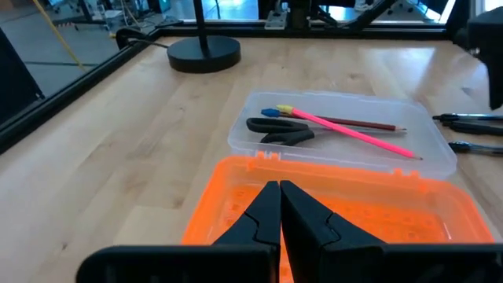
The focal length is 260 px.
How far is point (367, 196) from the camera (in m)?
0.235
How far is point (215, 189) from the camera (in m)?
0.231
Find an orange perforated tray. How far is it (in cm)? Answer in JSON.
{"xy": [409, 208], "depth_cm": 22.7}
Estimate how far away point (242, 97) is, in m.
0.410
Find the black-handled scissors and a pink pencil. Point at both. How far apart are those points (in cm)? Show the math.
Black-handled scissors: at (288, 133), depth ~ 30.3 cm
Pink pencil: at (287, 109), depth ~ 33.1 cm
Offset in the image plane ~ 3.2 cm
Depth offset = 33.1 - 30.3 = 2.8 cm
Total distance = sqrt(offset in the image plane**2 + depth offset**2) = sqrt(3.2**2 + 2.8**2) = 4.3 cm
